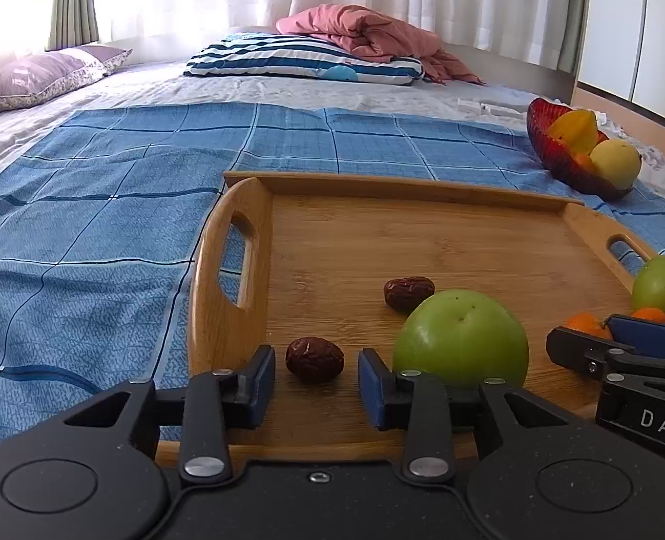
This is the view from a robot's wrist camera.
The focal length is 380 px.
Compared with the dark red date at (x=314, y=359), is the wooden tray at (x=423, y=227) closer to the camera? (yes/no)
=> No.
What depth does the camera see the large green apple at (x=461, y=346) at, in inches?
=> 5.0 in.
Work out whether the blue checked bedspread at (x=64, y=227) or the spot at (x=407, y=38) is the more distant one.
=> The spot at (x=407, y=38).
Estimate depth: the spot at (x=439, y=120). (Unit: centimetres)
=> 58.2 cm.
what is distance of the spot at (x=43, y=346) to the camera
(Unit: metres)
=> 0.162 m.
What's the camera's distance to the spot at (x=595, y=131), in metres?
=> 0.473 m.
